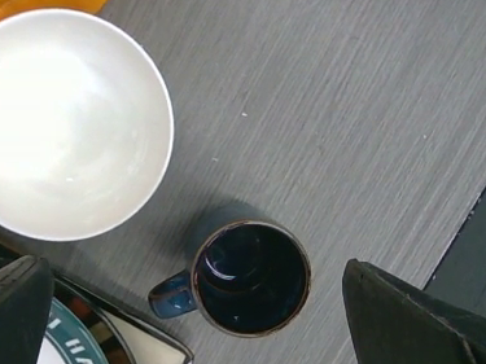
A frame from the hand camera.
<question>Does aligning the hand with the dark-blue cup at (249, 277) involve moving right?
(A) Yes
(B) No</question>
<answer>(A) Yes</answer>
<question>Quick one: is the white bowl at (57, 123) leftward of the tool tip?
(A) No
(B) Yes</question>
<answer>(B) Yes</answer>
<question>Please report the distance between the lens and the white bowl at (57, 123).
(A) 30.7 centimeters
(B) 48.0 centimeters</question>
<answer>(A) 30.7 centimeters</answer>
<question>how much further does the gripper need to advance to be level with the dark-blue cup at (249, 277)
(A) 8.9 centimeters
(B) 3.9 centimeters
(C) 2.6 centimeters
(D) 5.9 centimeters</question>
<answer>(A) 8.9 centimeters</answer>
